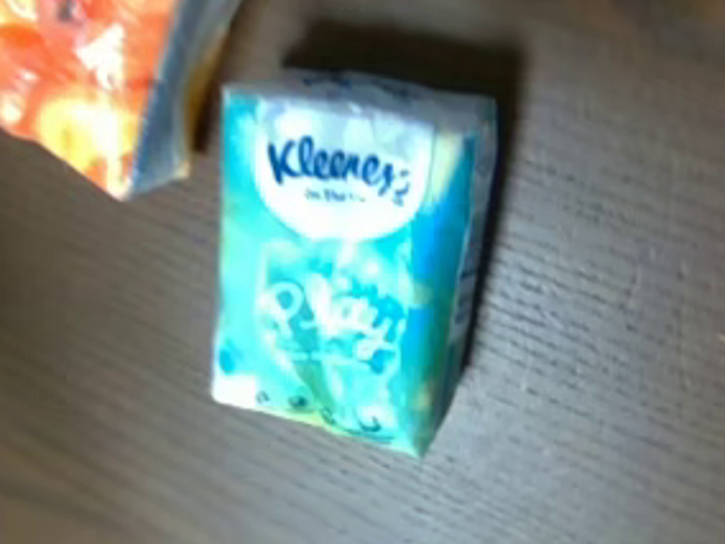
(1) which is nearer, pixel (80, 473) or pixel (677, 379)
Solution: Pixel (677, 379)
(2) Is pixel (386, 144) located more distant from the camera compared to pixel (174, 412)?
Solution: No
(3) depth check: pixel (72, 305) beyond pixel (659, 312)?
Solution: Yes
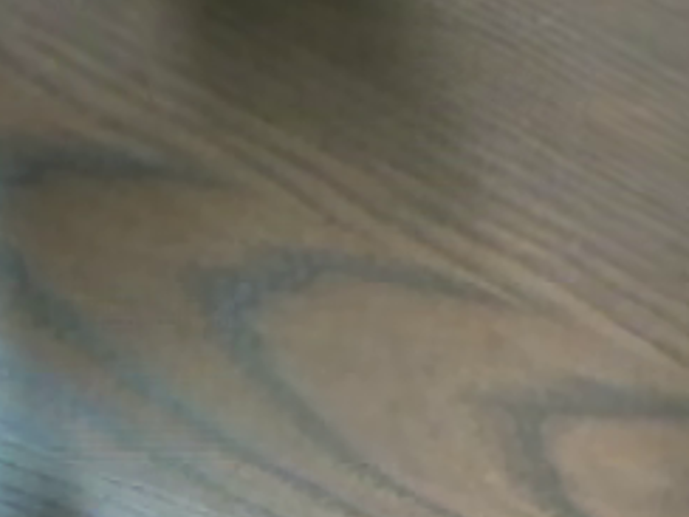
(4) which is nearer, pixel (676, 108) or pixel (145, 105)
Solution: Pixel (145, 105)
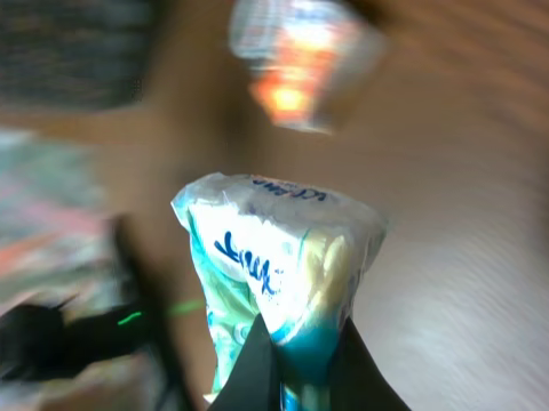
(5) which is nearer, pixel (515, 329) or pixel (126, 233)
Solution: Pixel (515, 329)
